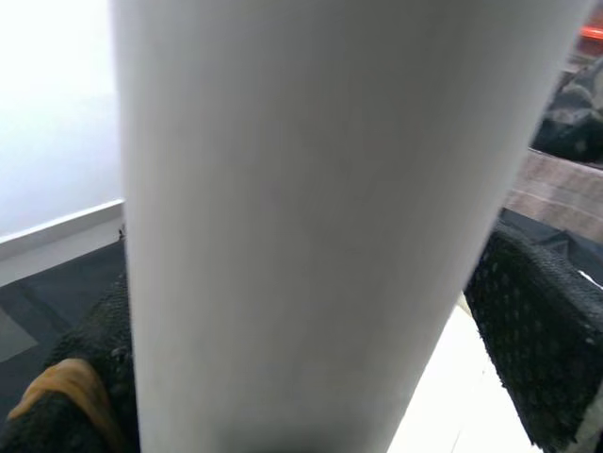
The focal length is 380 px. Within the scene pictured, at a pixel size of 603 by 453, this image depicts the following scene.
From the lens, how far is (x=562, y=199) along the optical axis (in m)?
0.92

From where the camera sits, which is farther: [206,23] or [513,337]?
[513,337]

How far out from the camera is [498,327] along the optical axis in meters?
0.07

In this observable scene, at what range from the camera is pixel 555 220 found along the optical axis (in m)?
0.94

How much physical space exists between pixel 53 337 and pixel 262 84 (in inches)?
12.11

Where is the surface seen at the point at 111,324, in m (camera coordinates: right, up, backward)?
(-0.031, -0.016, -0.063)

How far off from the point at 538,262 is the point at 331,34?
0.175 ft

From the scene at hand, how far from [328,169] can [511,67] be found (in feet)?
0.08

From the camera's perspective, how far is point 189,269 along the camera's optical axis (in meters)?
0.05

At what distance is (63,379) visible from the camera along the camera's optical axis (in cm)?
5.6

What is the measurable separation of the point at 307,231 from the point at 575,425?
0.167 ft

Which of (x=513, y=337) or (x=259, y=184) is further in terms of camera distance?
(x=513, y=337)

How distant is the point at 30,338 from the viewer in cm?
27.3

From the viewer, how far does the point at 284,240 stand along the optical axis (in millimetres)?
48

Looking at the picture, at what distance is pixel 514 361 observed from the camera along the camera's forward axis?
68 mm

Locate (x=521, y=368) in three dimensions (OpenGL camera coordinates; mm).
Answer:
(38, -25, -66)

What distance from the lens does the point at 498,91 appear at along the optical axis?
0.145ft

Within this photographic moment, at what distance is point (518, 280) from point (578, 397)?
1.9 cm

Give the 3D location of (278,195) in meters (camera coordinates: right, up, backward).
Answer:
(-0.003, 0.003, -0.046)

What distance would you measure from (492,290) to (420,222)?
0.115ft
